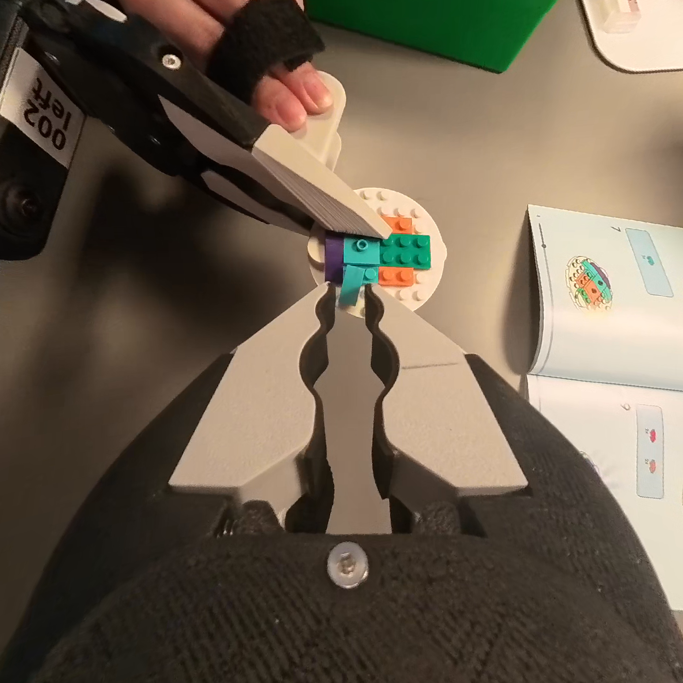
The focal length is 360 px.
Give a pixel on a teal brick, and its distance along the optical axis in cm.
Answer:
(361,252), 15.4 cm

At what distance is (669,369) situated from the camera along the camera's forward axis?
0.213 meters

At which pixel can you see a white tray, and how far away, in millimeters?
(670, 46), 257 millimeters

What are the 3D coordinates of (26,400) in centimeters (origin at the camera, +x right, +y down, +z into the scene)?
(-18.1, 3.2, 21.4)

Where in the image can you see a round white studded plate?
[413,211]

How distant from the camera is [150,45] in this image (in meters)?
0.116

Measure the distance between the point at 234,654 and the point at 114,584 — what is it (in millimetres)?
23

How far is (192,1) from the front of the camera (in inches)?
5.12

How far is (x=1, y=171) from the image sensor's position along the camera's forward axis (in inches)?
5.48

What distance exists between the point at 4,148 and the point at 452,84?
269mm

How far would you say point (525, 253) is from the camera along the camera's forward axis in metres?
0.236

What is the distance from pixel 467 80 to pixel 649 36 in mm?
157

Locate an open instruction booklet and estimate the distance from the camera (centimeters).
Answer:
[643, 307], 21.3 centimeters

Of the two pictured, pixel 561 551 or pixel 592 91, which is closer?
pixel 561 551

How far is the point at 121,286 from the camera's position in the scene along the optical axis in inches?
8.83

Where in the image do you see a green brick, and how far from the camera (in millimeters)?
(404, 252), 157 millimeters

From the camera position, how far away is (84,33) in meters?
0.119

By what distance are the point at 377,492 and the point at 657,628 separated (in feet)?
0.568

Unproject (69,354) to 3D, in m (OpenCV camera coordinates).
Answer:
(-0.161, 0.006, 0.218)

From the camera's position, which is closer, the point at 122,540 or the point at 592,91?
the point at 122,540

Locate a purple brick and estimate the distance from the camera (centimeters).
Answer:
[333, 257], 15.4 centimeters

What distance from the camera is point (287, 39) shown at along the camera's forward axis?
0.125 metres

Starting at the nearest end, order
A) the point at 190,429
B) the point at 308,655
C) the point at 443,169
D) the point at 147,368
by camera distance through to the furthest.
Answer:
the point at 308,655
the point at 190,429
the point at 147,368
the point at 443,169
